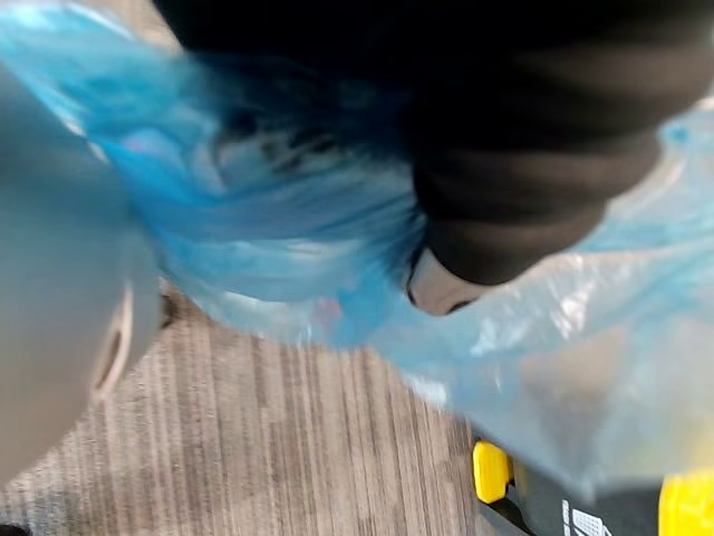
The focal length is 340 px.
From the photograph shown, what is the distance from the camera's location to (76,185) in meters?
0.099

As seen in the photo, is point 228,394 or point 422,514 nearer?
point 228,394

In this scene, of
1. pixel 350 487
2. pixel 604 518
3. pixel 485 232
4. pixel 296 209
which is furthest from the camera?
pixel 350 487

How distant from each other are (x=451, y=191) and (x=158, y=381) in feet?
1.847

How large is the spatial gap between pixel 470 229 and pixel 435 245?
0.012 m

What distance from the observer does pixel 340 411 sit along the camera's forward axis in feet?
2.102

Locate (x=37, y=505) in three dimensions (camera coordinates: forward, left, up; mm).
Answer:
(419, 418, -290)

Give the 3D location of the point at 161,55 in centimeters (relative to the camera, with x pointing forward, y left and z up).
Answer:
(7.7, 4.7, 5.0)

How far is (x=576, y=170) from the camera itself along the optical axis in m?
0.051

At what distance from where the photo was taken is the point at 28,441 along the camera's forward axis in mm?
100

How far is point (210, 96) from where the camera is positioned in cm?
7.7

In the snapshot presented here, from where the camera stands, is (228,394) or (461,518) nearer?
(228,394)

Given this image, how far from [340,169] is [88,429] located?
56.7cm

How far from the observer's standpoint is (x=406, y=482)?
700 mm

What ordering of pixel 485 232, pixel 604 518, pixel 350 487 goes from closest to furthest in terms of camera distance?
pixel 485 232 < pixel 604 518 < pixel 350 487

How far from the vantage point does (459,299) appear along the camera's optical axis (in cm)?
9.4

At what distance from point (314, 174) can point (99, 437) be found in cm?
56.3

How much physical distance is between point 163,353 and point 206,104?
1.701 ft

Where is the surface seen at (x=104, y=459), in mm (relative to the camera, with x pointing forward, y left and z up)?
(456, 356, -247)

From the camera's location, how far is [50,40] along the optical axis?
94mm

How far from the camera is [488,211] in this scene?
61 mm
